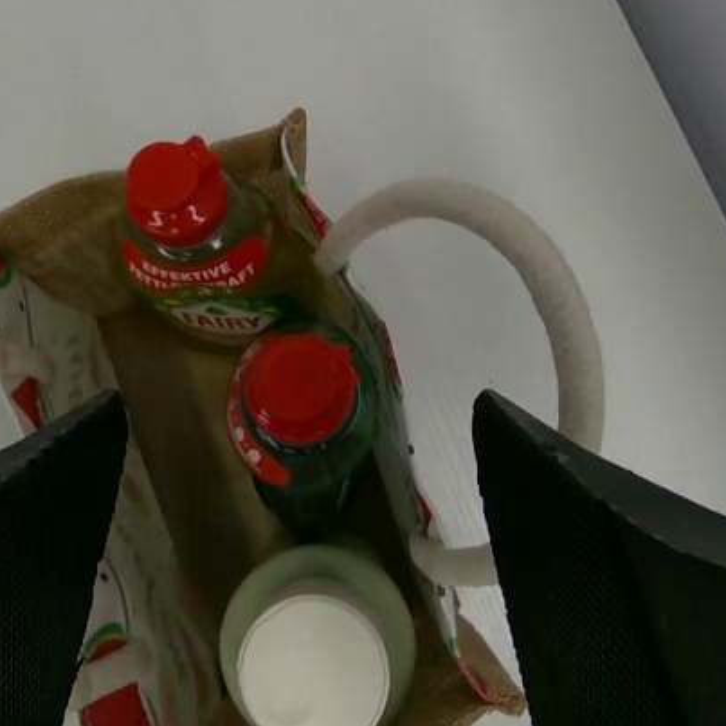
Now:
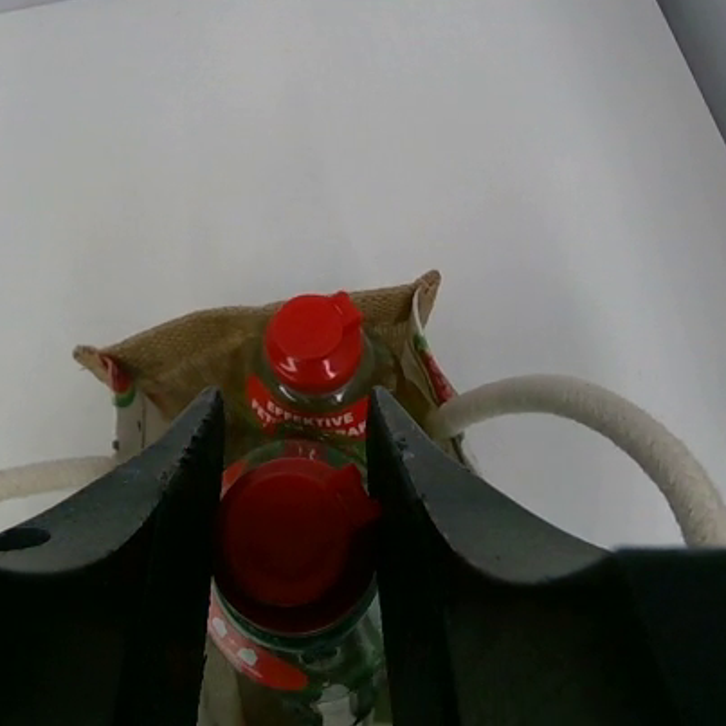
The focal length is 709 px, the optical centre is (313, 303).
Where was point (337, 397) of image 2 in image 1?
[213, 247]
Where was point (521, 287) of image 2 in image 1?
[408, 130]
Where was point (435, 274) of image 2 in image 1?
[300, 112]
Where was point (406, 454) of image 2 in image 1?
on the gripper
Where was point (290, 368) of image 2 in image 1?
[157, 223]
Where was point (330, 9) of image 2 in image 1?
out of view
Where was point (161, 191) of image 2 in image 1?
[24, 73]
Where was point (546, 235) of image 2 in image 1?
[429, 74]
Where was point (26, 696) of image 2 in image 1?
on the gripper
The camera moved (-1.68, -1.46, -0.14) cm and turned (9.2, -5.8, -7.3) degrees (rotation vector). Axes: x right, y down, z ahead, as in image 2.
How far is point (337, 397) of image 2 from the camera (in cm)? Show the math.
Same point in image 1: (213, 247)
Lens distortion: small
With the camera's turn undone = (213, 247) rotated by (-9.2, 5.8, 7.3) degrees = (286, 353)
Disparity in x = 286 − 337 = -51 px
Pixels from centre = 286 − 313 = -27 px
Depth = (focal length × move right − pixels from centre × move ahead) ÷ disparity = (709 × (-1.68) − (-27) × (-0.14)) ÷ (-51) = (-1191.12 − 3.78) ÷ (-51) = -1194.9 ÷ (-51) = 23.4 cm
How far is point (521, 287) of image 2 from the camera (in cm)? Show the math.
Same point in image 1: (408, 130)
Lens distortion: small
With the camera's turn undone = (408, 130) rotated by (-9.2, 5.8, 7.3) degrees = (493, 262)
Disparity in x = 493 − 521 = -28 px
Pixels from centre = 493 − 313 = 180 px
Depth = (focal length × move right − pixels from centre × move ahead) ÷ disparity = (709 × (-1.68) − 180 × (-0.14)) ÷ (-28) = (-1191.12 − (-25.2)) ÷ (-28) = -1165.92 ÷ (-28) = 41.6 cm
